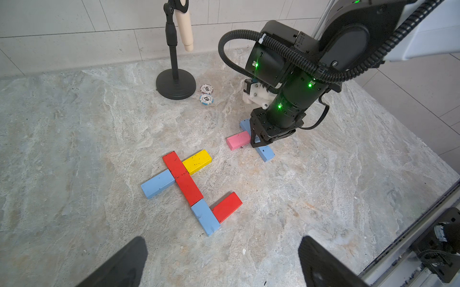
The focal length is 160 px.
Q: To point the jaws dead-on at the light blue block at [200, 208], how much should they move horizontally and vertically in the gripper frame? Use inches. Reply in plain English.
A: To center the light blue block at [200, 208] on the tool axis, the gripper moves 1.7 inches to the left and 5.8 inches down.
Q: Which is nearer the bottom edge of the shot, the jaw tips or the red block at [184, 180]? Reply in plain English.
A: The jaw tips are closer to the bottom edge than the red block at [184, 180].
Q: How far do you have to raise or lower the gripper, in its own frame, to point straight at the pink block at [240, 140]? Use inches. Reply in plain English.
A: For the arm to point straight at the pink block at [240, 140], its up/down shift in the tool frame is 2.9 inches down.
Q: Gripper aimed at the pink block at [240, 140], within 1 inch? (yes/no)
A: No
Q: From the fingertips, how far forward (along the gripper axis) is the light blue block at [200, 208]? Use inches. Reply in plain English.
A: Only counting the approach direction, the light blue block at [200, 208] is forward of the fingertip plane by 6.5 inches.
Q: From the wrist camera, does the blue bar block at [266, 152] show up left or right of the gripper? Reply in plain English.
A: The blue bar block at [266, 152] lies to the gripper's right.
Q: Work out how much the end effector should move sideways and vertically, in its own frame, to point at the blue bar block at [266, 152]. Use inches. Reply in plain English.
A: Aligning the claw with the blue bar block at [266, 152] in the gripper's own frame takes 4.2 inches to the right and 3.9 inches down.
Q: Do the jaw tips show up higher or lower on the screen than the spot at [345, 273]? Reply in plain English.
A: The jaw tips are higher in the photo.
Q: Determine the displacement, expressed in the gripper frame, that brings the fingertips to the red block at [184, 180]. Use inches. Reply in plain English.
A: In gripper coordinates, the offset from the fingertips to the red block at [184, 180] is 3.2 inches to the left, 4.5 inches down and 8.1 inches forward.
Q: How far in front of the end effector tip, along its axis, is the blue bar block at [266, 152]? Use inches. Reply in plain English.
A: The fingertips would draw level with the blue bar block at [266, 152] after a forward move of 11.4 inches.
